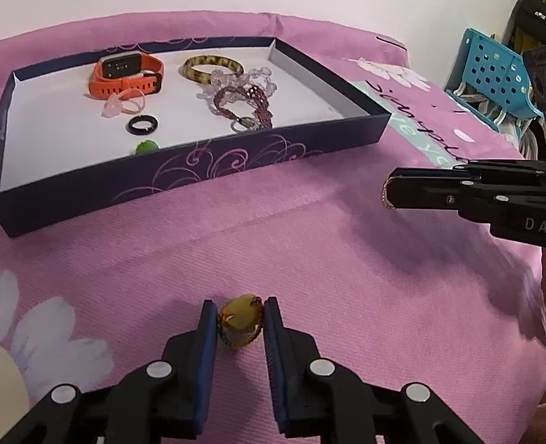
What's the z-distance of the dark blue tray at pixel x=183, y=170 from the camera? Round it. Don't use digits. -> Seventeen centimetres
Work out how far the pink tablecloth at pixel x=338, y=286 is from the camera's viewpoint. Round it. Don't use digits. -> Sixteen centimetres
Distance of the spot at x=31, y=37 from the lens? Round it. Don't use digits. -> Twenty-three centimetres
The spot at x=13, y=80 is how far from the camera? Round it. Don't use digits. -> Nineteen centimetres
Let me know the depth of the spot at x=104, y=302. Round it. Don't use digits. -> Twelve centimetres
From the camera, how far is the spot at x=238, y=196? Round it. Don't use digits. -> Nineteen centimetres
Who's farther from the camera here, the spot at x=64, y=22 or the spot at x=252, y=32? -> The spot at x=252, y=32
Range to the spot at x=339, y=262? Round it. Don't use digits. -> Seventeen centimetres
